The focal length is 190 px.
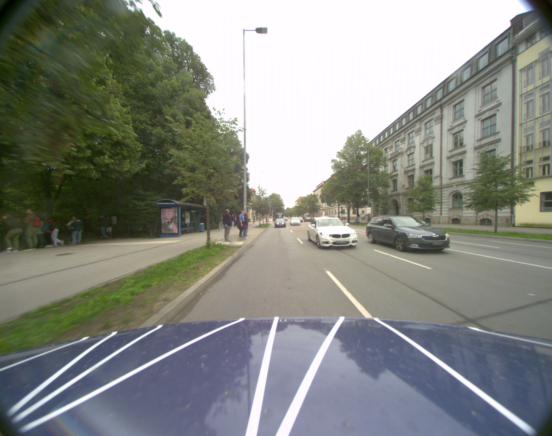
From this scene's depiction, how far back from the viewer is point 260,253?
9081 mm

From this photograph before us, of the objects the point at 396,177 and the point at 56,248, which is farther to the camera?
the point at 396,177

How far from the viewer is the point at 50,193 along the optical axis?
29.2m

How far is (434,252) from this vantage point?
7358 mm

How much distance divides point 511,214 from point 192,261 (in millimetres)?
32462

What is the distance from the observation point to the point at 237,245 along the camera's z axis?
1063 cm

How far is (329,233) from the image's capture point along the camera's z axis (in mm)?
9659

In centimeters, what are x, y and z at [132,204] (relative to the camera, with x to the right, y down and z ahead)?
(-986, -108, 1324)

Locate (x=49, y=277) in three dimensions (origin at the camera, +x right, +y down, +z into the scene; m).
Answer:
(-5.59, 1.39, 4.75)

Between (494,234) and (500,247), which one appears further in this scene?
(494,234)

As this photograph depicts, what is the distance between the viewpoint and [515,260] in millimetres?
5999

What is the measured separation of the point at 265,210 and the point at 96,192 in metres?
18.4

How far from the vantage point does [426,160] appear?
33.7m

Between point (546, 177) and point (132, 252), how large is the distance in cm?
3382

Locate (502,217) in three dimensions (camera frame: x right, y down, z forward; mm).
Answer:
(25851, -265, 22202)

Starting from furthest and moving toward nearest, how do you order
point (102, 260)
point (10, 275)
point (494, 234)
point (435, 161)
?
point (435, 161)
point (494, 234)
point (102, 260)
point (10, 275)

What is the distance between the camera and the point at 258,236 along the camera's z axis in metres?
15.8

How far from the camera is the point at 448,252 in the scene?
287 inches

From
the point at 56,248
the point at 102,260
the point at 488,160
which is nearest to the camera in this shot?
the point at 102,260

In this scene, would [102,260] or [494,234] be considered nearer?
[102,260]

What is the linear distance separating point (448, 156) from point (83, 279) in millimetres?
40757

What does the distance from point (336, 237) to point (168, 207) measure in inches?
445

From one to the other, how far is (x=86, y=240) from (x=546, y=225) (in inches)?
1589
